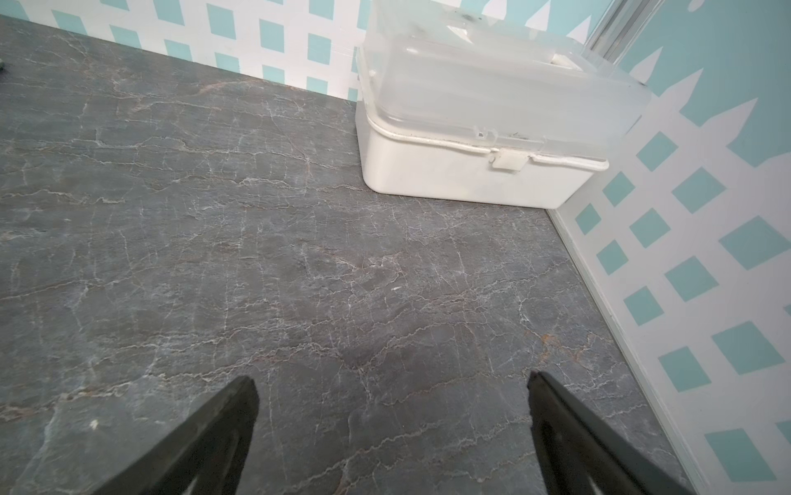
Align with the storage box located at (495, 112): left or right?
Right

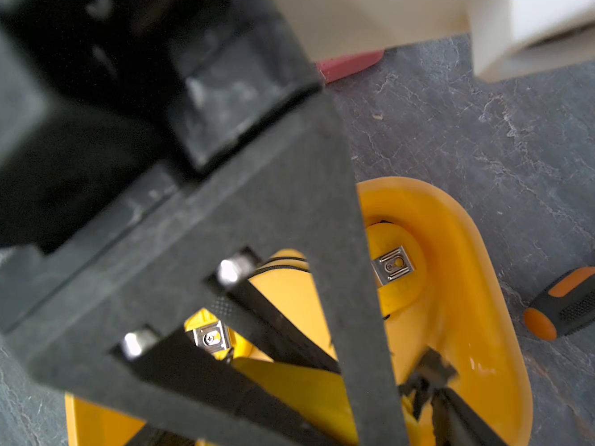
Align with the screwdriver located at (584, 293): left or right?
Right

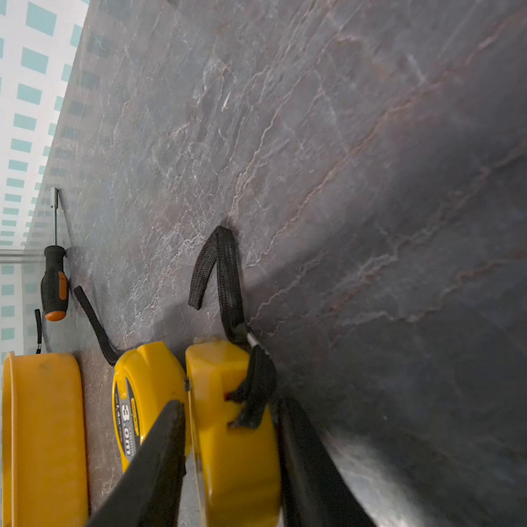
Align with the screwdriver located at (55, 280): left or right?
Left

